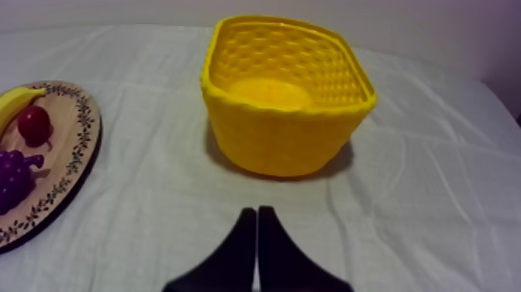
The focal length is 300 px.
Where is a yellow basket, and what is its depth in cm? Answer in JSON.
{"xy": [290, 95], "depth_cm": 45.6}
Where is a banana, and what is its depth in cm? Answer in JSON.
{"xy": [17, 99], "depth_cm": 33.1}
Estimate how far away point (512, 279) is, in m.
0.27
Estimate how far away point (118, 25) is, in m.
0.57
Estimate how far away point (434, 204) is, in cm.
34.4
